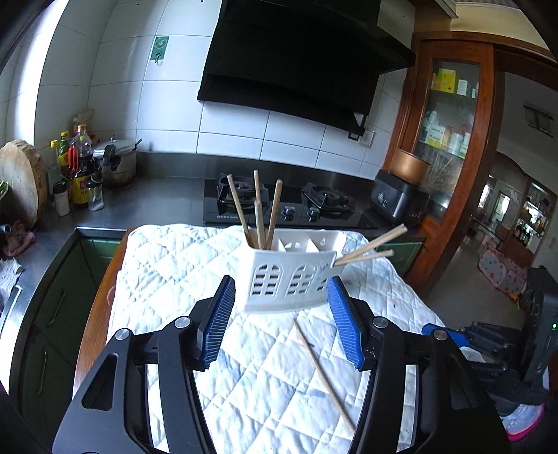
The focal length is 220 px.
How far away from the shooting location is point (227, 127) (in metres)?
0.946

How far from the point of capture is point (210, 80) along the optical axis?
0.753 metres

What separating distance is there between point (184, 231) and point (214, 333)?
50.9cm

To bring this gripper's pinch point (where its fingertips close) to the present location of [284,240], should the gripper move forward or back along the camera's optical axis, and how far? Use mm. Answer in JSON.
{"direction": "forward", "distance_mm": 248}

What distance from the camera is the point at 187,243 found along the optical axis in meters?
0.497

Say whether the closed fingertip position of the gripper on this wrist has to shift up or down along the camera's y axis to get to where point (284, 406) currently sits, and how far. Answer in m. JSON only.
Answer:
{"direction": "down", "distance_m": 0.214}

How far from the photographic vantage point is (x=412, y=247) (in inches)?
39.04

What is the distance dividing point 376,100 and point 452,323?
6.668 ft

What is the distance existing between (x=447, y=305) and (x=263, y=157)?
2233 mm

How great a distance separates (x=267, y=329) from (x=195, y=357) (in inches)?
12.06

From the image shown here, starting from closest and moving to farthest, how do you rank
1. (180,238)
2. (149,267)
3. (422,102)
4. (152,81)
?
(149,267)
(180,238)
(152,81)
(422,102)

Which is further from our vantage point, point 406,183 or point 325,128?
point 325,128

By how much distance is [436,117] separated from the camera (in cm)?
94.7

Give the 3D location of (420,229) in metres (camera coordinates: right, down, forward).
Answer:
(0.805, 0.022, 1.065)

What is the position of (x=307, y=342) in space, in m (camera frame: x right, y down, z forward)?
(0.045, 0.201, 0.329)

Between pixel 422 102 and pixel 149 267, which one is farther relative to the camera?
pixel 422 102

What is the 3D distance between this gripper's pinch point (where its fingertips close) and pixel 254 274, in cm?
20.0

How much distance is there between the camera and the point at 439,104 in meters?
0.900

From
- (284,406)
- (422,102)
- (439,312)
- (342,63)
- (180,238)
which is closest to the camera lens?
(284,406)

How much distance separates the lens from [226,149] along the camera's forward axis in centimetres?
100.3

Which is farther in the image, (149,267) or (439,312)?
(439,312)

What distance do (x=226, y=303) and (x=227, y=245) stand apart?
445 millimetres

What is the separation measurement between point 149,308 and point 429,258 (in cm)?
127.7

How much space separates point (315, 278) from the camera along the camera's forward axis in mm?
366

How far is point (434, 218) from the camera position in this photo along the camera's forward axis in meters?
1.000

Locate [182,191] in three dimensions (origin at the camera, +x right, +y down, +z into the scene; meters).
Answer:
(-0.409, -0.140, 0.814)

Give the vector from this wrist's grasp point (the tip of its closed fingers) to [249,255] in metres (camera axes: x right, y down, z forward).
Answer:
(-0.046, 0.007, 0.174)
